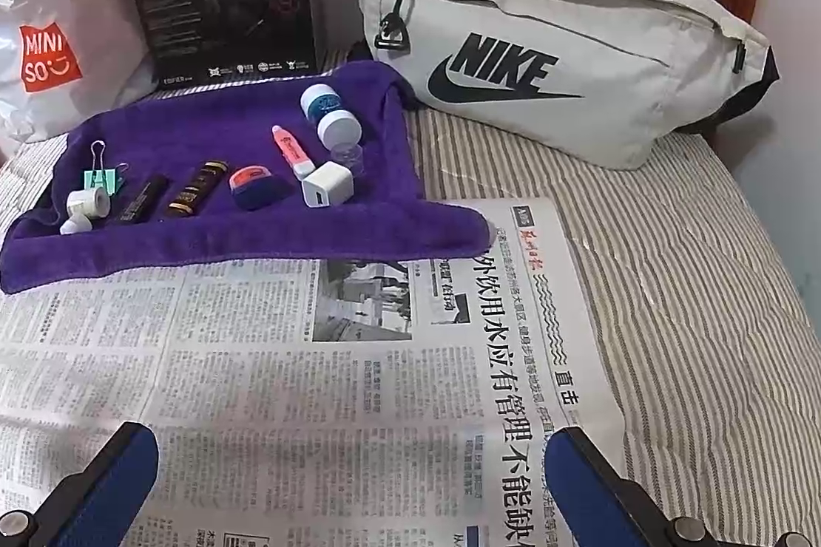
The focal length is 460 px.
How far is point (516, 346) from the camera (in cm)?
25.9
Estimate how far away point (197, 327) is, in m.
0.29
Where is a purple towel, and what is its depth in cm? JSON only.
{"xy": [164, 136], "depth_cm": 42.9}
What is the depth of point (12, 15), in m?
0.31
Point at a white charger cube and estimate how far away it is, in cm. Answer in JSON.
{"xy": [328, 186], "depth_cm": 31.7}
